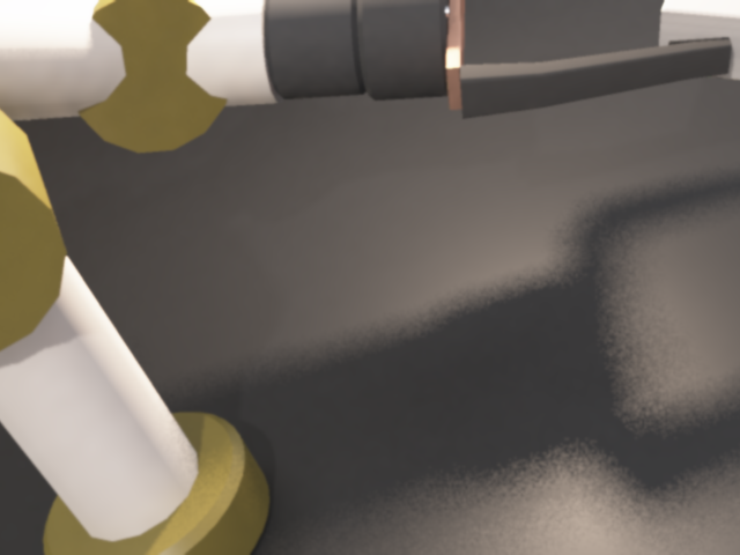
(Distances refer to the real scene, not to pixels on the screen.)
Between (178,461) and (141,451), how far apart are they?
23mm

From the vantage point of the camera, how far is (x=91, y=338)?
41.2cm

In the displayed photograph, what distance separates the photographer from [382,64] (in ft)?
1.56

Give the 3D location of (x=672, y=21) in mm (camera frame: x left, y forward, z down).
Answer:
(-130, 459, -110)

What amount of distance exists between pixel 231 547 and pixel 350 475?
0.06 metres

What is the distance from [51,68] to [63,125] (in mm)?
554

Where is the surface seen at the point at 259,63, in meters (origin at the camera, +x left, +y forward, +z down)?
(0.050, 0.483, -0.098)

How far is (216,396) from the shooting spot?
565 millimetres

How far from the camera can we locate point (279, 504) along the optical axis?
483 millimetres

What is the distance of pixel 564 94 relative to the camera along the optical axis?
17.81 inches

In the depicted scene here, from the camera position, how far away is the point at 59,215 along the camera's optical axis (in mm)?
821

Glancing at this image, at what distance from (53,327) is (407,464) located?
0.555 ft

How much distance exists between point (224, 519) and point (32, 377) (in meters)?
0.10

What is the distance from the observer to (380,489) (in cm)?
46.8

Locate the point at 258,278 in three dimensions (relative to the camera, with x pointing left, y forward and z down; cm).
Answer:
(6.8, 64.3, 0.0)

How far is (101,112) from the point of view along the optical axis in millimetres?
482

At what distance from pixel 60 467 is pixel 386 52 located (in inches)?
8.90

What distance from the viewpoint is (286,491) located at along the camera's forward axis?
0.49 metres
